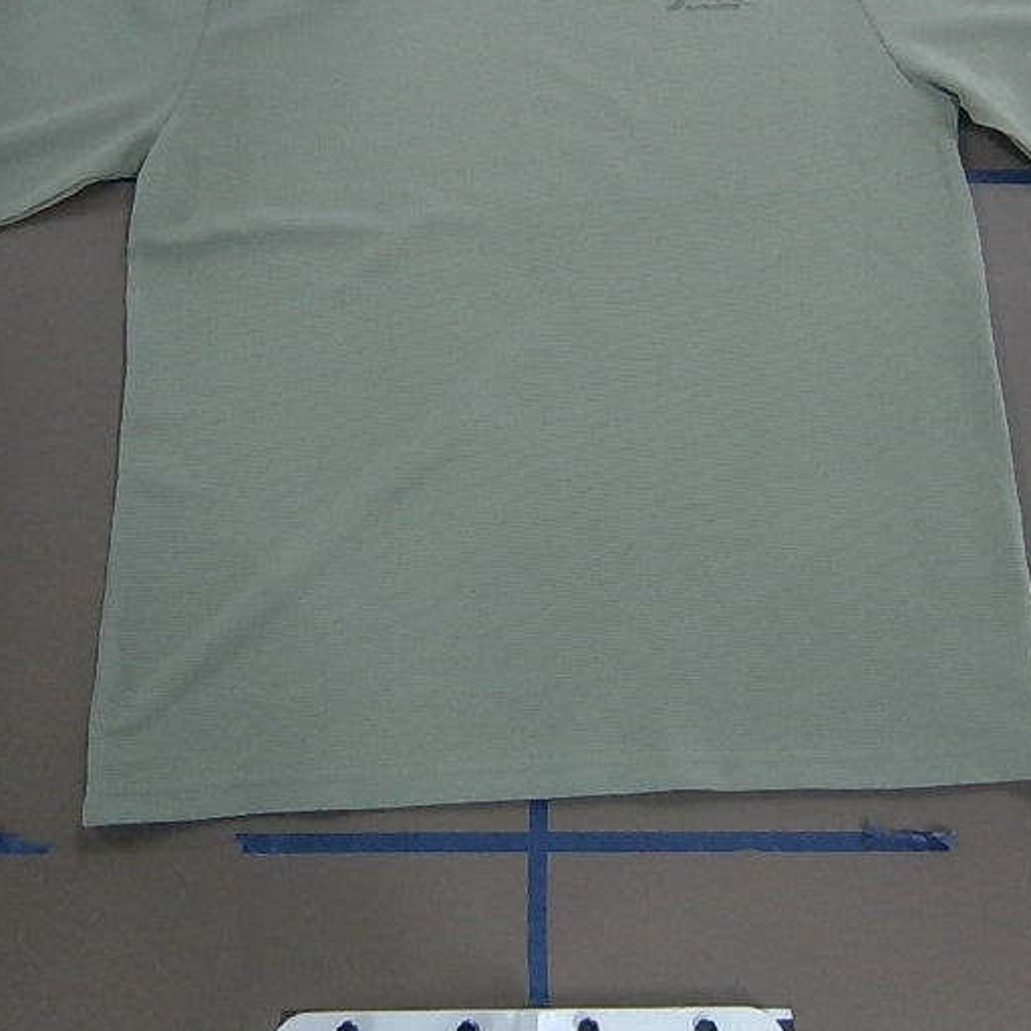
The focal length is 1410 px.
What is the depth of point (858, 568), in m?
0.808
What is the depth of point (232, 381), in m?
0.848
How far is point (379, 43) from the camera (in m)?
0.931
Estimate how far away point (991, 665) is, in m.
0.787
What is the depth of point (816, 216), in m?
0.889
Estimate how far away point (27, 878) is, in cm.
74.6
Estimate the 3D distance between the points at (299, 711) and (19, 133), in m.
0.408
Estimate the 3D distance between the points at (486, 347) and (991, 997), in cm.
45.0
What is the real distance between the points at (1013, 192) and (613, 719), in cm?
41.6
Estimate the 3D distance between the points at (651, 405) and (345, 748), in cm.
26.2
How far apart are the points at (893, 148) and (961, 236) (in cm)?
7.2
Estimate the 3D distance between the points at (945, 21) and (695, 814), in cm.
53.1
